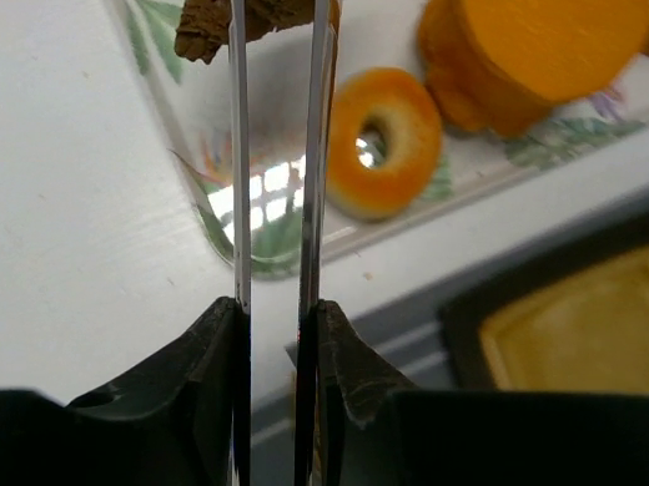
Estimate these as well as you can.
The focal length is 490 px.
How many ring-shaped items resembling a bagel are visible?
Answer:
There is one ring-shaped item visible.
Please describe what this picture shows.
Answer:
A gripper with two slender fingers is positioned over a pale, flower-patterned tray holding a golden ring-shaped item that resembles a bagel and an orange object, with a rough brown item near the fingertips.
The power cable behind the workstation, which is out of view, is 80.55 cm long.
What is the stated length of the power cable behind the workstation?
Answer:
The power cable is stated to be 80.55 cm long.
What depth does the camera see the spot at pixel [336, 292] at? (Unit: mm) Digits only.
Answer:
342
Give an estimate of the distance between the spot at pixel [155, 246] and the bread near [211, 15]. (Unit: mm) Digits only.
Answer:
175
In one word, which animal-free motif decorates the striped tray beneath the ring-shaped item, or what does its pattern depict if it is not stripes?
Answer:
Plants
